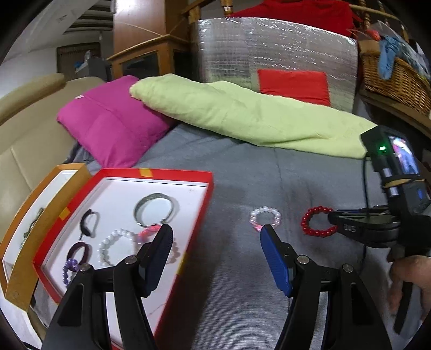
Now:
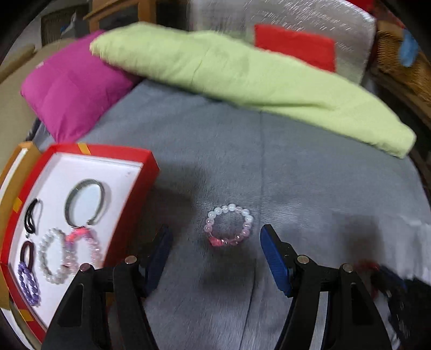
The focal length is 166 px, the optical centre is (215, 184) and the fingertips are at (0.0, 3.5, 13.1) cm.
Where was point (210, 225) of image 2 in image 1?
[254, 219]
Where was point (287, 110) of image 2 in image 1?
[293, 144]
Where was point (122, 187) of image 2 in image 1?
[188, 200]
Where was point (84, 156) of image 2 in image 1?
[140, 179]
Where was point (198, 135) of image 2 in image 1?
[234, 166]
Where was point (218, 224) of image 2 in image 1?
[258, 219]
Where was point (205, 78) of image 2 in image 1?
[231, 124]
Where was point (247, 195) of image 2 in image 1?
[274, 201]
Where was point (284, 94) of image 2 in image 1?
[290, 132]
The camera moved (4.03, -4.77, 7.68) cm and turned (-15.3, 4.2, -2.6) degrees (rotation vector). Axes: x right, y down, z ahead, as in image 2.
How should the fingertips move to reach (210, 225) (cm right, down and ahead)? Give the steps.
Match in image 1: (254, 219)
Lens distortion: small
With the camera's turn undone = (254, 219) rotated by (15.3, -4.2, 2.6) degrees = (240, 175)
Parallax in y = 175 - 225 = -50 px
Pixels from centre = 175 - 184 = -9 px
Depth = (focal length * move down - pixels from centre * move ahead) / parallax = (166 * (-4.77) - (-9) * 7.68) / (-50) = (-791.82 - (-69.12)) / (-50) = -722.7 / (-50) = 14.5 cm
Right of the camera = (x - centre x) * depth / focal length = (210 - 215) * 14.5 / 166 = -0.4 cm
Down from the camera = (y - centre y) * depth / focal length = (225 - 184) * 14.5 / 166 = 3.6 cm
Offset = (right, down, depth) - fingertips = (-0.4, 3.6, 14.5) - (0.0, 3.5, 13.1) = (-0.4, 0.1, 1.4) cm
Between the fingers? maybe
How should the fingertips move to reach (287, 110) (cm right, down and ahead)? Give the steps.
Match in image 1: (293, 144)
Lens distortion: too large to triangulate
Depth ~ 27.0 cm
Right of the camera ~ 13.6 cm
Down from the camera ~ -14.1 cm
Offset = (right, down, depth) - fingertips = (13.6, -14.1, 27.0) - (0.0, 3.5, 13.1) = (13.6, -17.6, 13.9) cm
Between the fingers? no
